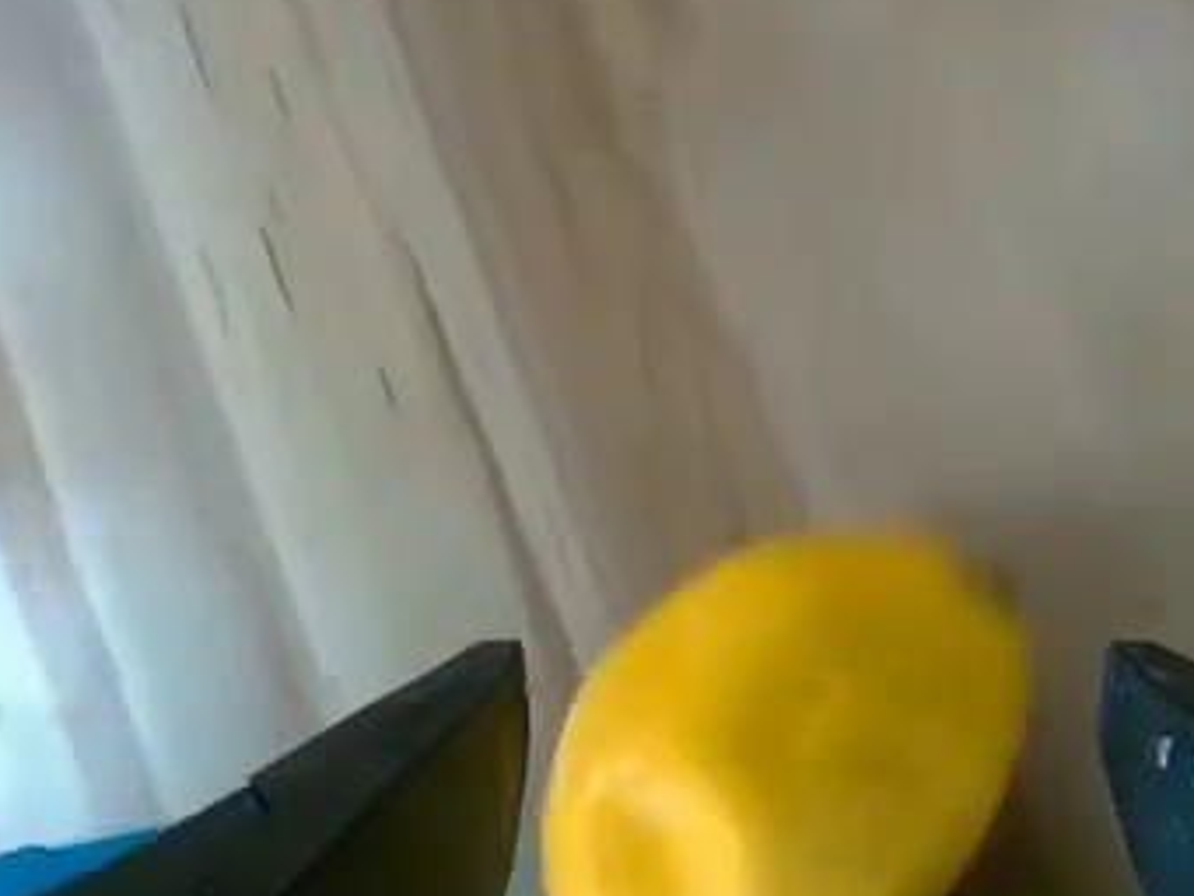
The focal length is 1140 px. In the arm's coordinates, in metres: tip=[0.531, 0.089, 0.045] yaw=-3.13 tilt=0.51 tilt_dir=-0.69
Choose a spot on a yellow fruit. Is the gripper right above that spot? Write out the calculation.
Yellow fruit: at (831, 806)
Where the gripper would land: (933, 638)
Gap right in the image ≈ 0.000 m
Gap up in the image ≈ -0.011 m
Image right, in the arm's axes = (cos(yaw), sin(yaw)) = (cos(-3.13), sin(-3.13)) = (-1.000, -0.012)
Image up, in the arm's axes = (-sin(yaw), cos(yaw)) = (0.012, -1.000)
Move = gap right × image right + gap up × image up = 0.000 × (-1.000, -0.012) + (-0.011) × (0.012, -1.000) = (0.000, 0.011) m
Target = tip + move = (0.531, 0.089) + (0.000, 0.011) = (0.531, 0.100) m
Distance to move = √(0.000² + 0.011²) = 0.011 m
Lined up (within 0.02 m)? 0.011 < 0.02, so yes
